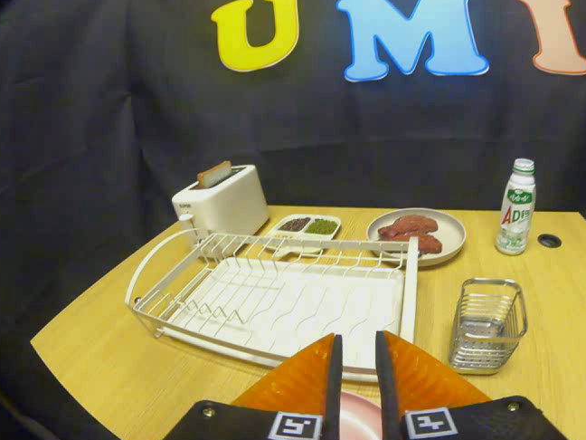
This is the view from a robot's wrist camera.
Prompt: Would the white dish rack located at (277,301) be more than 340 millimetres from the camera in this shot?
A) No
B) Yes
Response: B

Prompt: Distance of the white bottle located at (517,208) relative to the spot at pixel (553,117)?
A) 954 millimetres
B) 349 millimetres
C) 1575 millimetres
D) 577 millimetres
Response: B

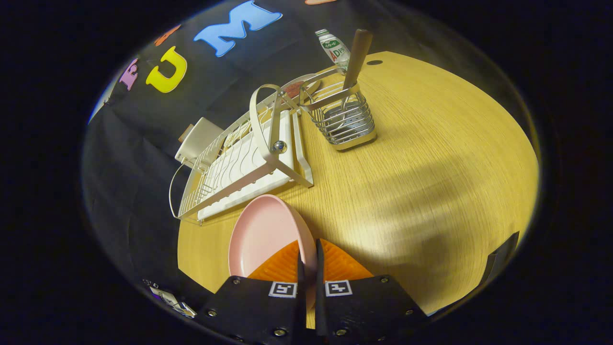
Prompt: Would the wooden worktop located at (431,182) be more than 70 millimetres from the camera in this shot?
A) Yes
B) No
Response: A

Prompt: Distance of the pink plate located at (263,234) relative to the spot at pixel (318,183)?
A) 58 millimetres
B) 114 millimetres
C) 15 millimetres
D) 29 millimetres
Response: B

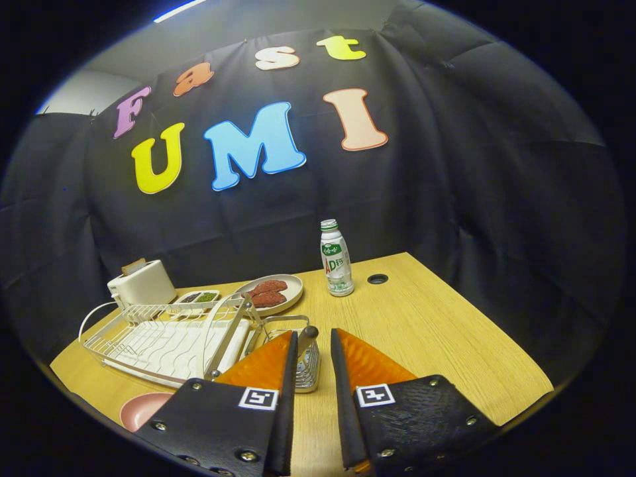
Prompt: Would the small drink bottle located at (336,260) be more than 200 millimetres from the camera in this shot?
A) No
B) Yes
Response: B

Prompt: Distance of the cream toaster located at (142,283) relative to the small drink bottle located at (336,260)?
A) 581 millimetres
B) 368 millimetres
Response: A

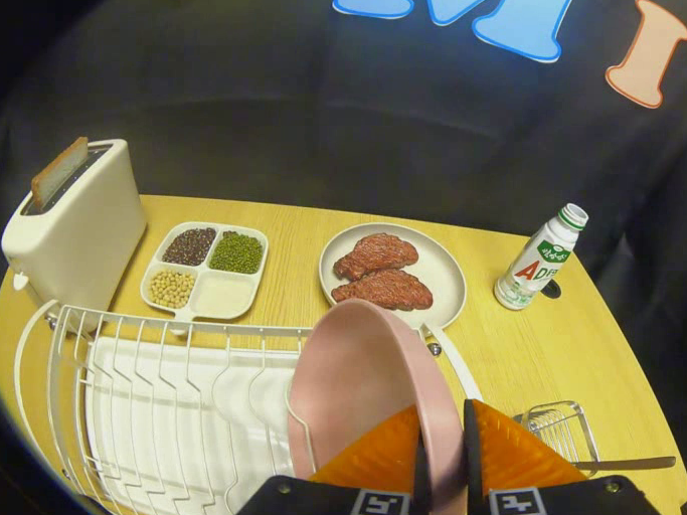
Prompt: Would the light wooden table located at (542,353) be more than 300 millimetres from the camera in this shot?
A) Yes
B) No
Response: A

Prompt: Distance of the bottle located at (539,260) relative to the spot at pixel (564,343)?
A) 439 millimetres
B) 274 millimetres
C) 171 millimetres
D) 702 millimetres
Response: C

